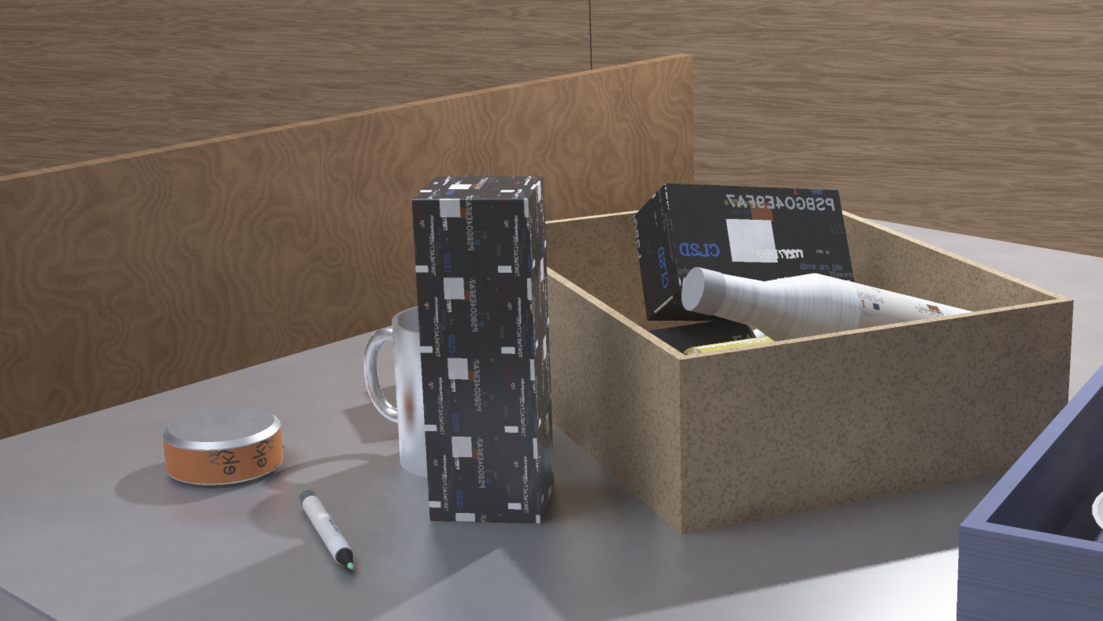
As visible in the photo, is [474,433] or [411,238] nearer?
[474,433]

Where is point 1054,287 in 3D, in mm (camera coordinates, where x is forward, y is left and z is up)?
(1661, -485, 22)

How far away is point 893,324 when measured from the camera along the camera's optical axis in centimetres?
115.1

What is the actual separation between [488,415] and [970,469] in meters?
0.341

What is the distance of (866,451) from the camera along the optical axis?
116.1cm

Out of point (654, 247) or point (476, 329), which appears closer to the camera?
point (476, 329)

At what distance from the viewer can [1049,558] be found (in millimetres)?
918

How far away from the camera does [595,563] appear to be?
1.086 metres

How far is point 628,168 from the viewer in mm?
2058

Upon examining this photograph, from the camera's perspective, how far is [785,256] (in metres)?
1.332

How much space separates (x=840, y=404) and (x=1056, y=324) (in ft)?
0.568

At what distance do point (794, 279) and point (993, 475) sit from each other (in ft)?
0.649

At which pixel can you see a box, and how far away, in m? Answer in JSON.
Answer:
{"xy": [484, 347], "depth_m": 1.120}

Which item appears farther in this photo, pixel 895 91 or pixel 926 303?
pixel 895 91

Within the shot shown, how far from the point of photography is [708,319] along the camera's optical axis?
4.466 ft

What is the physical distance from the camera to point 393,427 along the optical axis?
134.1cm

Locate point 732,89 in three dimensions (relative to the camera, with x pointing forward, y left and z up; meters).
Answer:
(3.876, -0.407, 0.497)

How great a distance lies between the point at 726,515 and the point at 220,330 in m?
0.710
